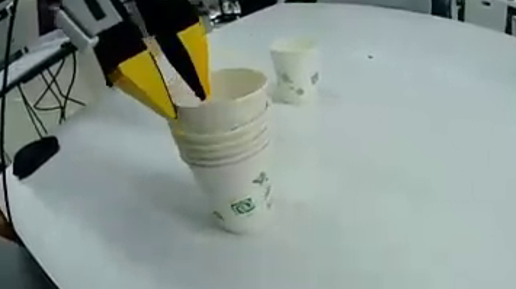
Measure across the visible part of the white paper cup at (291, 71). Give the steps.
Physical span ≈ 5.7 cm
Edge pixels: (276, 71), (319, 71)
Span in the image = 319 − 276 = 43 px
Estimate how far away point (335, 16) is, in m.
0.836
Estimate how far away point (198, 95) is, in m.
0.193
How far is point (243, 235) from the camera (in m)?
0.266
